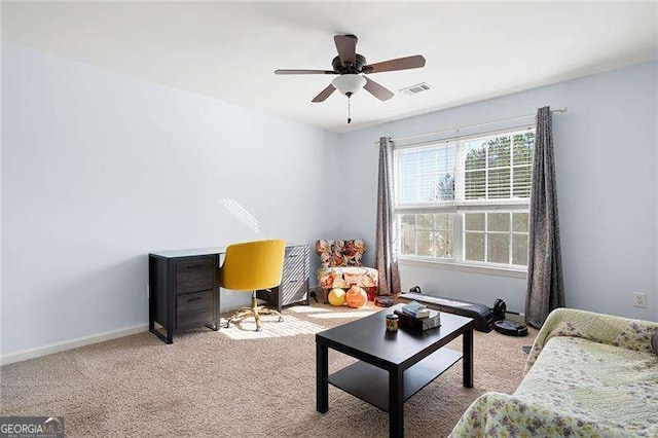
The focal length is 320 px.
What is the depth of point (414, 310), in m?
2.006
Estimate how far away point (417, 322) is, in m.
1.978
